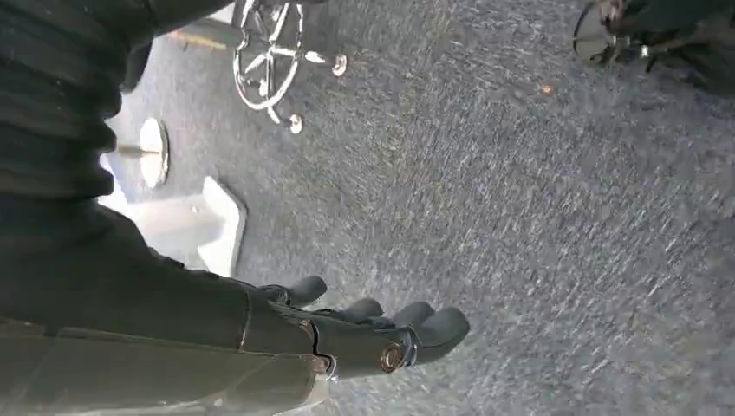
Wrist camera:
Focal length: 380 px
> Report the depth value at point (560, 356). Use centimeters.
Roughly 53.1 cm from the viewpoint.
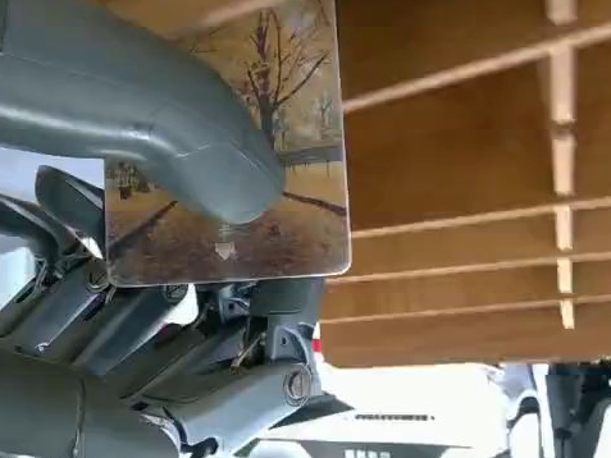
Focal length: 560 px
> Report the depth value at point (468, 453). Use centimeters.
Roughly 703.2 cm from the viewpoint.
